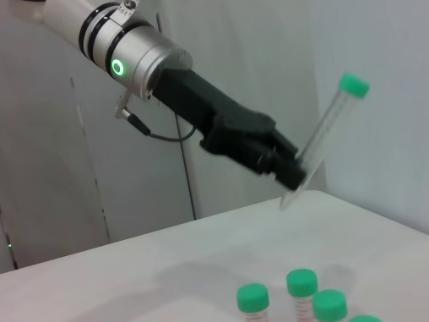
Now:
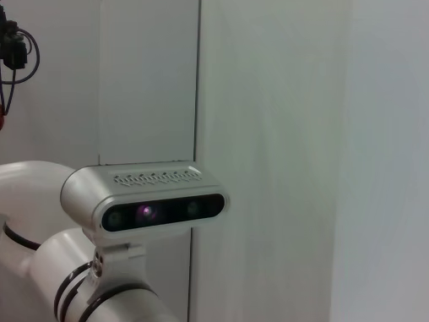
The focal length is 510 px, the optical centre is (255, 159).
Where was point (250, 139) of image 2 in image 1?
[219, 26]
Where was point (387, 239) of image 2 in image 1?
[365, 66]
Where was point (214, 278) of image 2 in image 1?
[211, 171]
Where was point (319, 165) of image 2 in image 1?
[291, 32]
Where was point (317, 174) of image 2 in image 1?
[291, 41]
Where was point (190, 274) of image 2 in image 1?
[188, 174]
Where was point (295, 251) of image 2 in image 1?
[284, 121]
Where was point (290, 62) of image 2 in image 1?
out of view
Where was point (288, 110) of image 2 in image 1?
out of view
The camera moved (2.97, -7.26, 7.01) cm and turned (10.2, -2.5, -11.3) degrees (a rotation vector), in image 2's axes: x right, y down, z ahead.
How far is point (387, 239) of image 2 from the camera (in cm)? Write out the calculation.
Match in image 1: (365, 66)
Lens distortion: small
Corrected for the turn = (365, 66) rotated by (-10.2, 2.5, 11.3) degrees = (394, 182)
Shift in y = 182 − 239 = -57 px
Pixels from centre = 182 − 159 = 23 px
Depth = (focal length × move down − pixels from centre × move ahead) / shift = (510 × (-7.26) − 23 × 7.01) / (-57) = (-3702.6 − 161.23) / (-57) = -3863.83 / (-57) = 67.8 cm
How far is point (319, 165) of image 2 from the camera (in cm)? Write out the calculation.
Match in image 1: (291, 32)
Lens distortion: small
Corrected for the turn = (291, 32) rotated by (-10.2, 2.5, 11.3) degrees = (327, 136)
Shift in y = 136 − 165 = -29 px
Pixels from centre = 136 − 159 = -23 px
Depth = (focal length × move down − pixels from centre × move ahead) / shift = (510 × (-7.26) − (-23) × 7.01) / (-29) = (-3702.6 − (-161.23)) / (-29) = -3541.37 / (-29) = 122.1 cm
